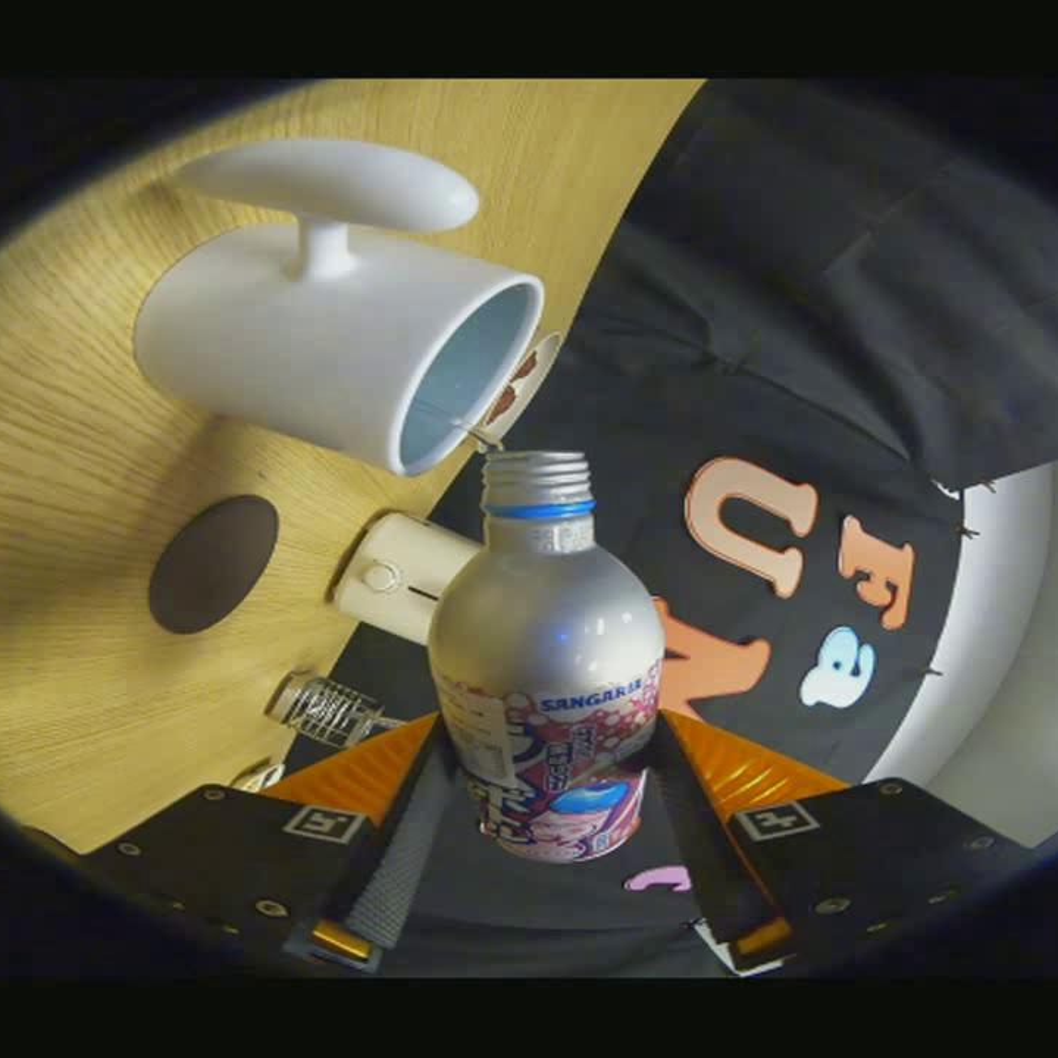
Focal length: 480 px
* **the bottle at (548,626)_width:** 5.8 cm.
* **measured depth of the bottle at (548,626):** 10.4 cm.
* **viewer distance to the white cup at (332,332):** 8.4 cm.
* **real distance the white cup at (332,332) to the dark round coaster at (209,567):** 17.7 cm.
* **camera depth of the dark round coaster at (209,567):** 19.7 cm.
